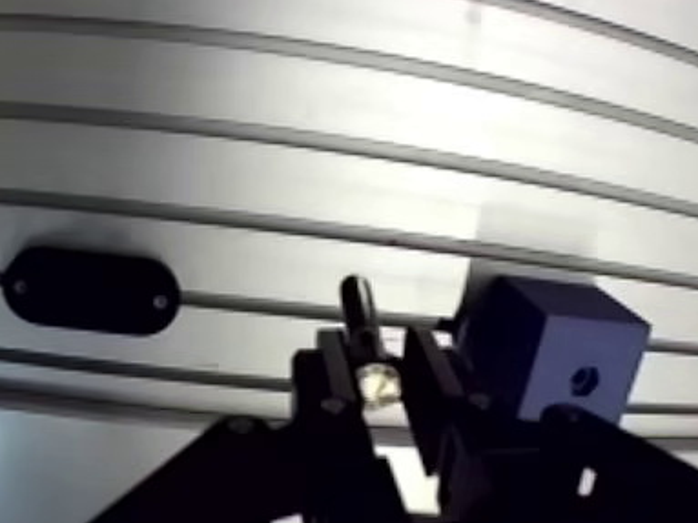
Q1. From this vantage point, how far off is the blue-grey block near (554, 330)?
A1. The depth is 36.7 cm.

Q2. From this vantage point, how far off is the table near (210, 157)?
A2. The depth is 37.6 cm.

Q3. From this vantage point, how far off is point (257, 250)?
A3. The depth is 39.7 cm.

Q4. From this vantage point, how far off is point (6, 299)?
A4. The depth is 36.5 cm.

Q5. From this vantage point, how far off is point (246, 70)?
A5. The depth is 36.6 cm.

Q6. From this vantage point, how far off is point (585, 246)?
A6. The depth is 43.5 cm.

